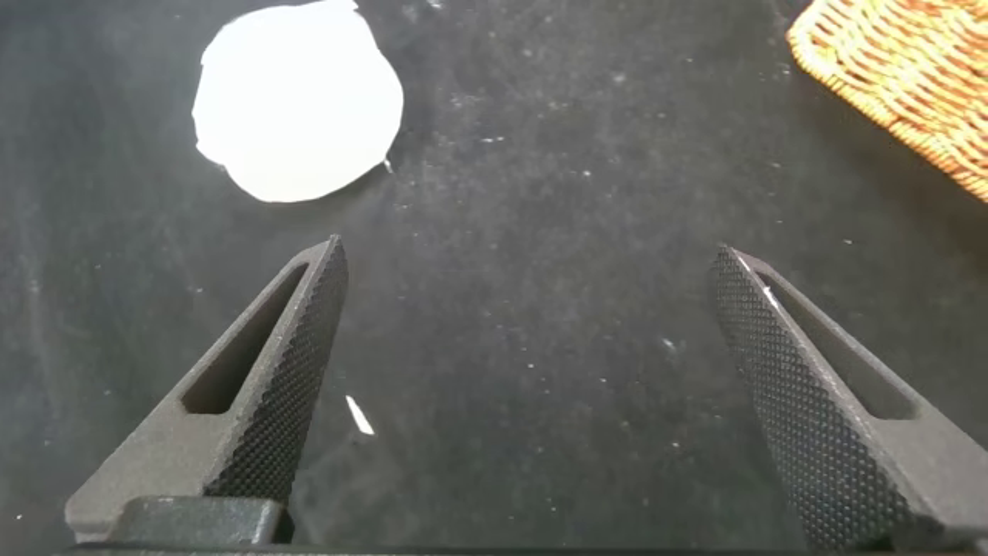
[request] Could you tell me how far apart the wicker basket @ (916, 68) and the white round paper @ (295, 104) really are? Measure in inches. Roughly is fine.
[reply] 12 in
